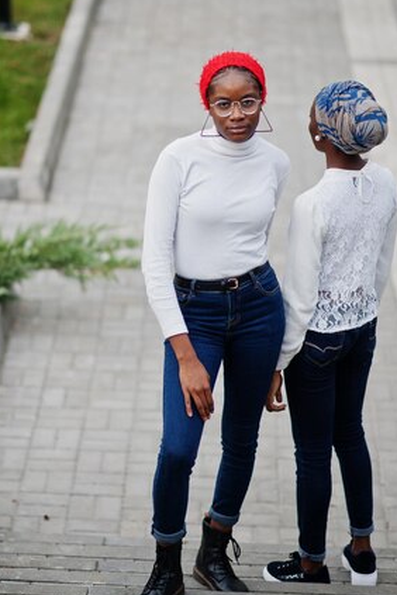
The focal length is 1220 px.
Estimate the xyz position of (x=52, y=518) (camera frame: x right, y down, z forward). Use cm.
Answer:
(-71, 107, 599)

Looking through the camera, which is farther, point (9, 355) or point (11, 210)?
point (11, 210)

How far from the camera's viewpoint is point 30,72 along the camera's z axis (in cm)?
1049

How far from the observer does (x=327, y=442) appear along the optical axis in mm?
4459

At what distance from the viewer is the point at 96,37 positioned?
11441 mm

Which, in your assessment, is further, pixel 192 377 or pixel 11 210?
pixel 11 210

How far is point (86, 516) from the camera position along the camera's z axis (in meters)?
6.00

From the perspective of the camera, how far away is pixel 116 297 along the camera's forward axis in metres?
7.81

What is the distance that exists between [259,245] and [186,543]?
2091mm

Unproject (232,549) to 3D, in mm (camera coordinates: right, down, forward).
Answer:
(143, 1049, 5158)

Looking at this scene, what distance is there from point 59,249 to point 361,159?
355 cm

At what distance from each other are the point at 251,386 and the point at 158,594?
800mm

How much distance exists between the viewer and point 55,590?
443 cm

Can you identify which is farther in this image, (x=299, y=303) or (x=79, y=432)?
(x=79, y=432)

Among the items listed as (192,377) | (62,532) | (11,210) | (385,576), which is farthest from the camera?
(11,210)

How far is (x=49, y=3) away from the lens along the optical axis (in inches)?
465

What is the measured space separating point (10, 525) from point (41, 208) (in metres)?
3.28

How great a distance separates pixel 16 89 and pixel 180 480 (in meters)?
6.58

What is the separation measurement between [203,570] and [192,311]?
1103 mm

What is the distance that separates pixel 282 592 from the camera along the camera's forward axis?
455cm

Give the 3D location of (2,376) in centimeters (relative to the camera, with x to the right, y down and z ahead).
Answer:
(-113, 45, 705)

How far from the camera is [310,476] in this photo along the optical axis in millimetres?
4542

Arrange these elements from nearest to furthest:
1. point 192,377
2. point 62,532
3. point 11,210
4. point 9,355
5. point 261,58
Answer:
point 192,377 → point 62,532 → point 9,355 → point 11,210 → point 261,58
